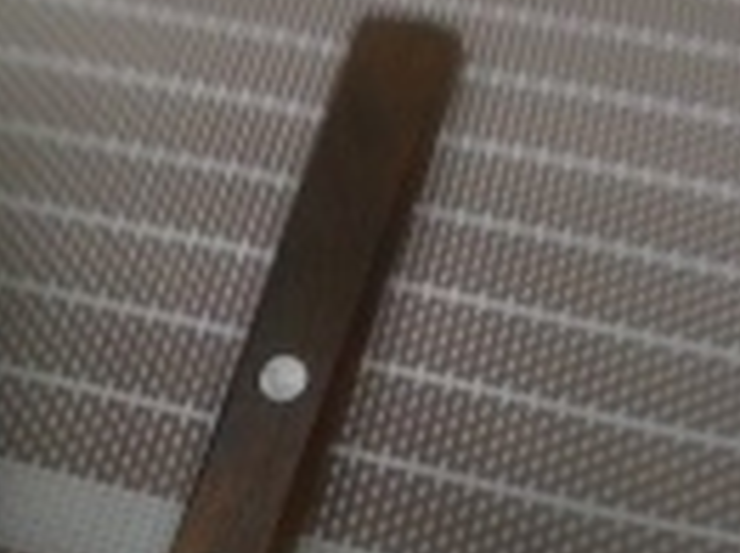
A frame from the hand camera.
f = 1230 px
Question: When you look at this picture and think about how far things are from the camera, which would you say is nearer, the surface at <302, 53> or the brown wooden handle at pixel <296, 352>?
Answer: the brown wooden handle at pixel <296, 352>

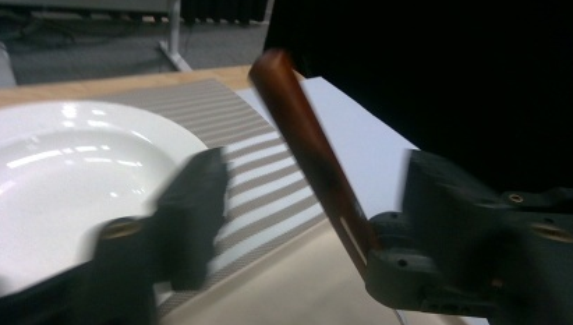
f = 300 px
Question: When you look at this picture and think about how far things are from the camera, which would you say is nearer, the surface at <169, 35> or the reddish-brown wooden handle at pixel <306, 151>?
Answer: the reddish-brown wooden handle at pixel <306, 151>

